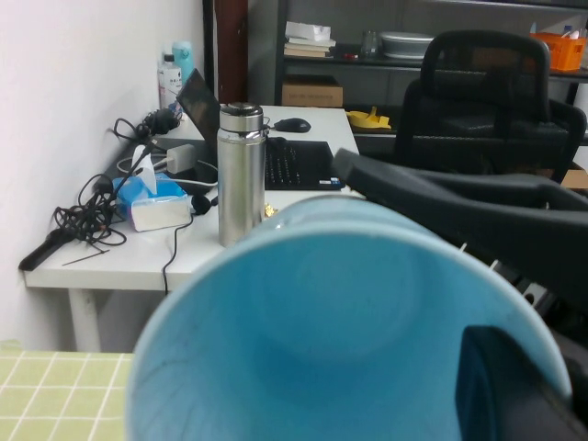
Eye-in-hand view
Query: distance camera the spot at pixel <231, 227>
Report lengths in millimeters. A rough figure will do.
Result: 819
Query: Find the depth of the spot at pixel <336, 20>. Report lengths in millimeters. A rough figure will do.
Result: 2356
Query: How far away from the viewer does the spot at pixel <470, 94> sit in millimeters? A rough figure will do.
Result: 1554
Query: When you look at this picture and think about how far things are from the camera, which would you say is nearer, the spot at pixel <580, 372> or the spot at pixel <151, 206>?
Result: spot at pixel <580, 372>
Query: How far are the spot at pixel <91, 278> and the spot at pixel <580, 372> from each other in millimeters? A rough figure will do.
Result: 733
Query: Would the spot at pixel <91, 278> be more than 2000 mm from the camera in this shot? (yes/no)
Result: no
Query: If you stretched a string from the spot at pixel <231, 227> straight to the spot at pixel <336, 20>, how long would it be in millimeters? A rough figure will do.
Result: 1789
